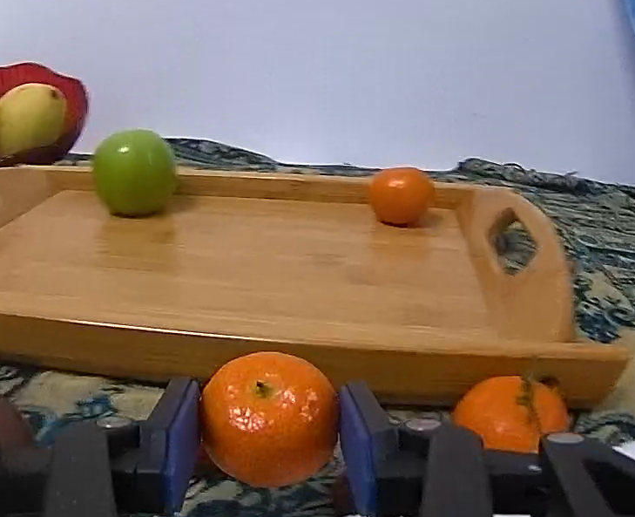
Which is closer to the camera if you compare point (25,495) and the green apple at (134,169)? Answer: point (25,495)
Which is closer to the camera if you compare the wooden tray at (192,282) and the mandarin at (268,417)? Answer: the mandarin
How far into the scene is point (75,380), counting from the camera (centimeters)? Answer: around 24.7 cm
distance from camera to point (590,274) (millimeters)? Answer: around 373 mm
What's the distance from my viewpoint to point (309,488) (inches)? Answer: around 8.0 in
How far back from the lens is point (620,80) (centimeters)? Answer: around 77.8 cm
